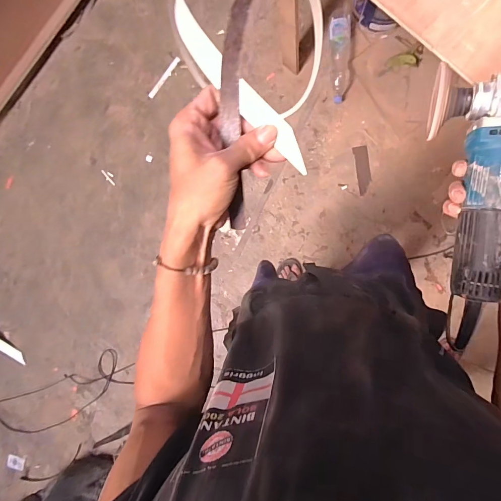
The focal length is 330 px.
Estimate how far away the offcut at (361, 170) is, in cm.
139.2
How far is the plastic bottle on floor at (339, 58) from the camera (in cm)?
135.0
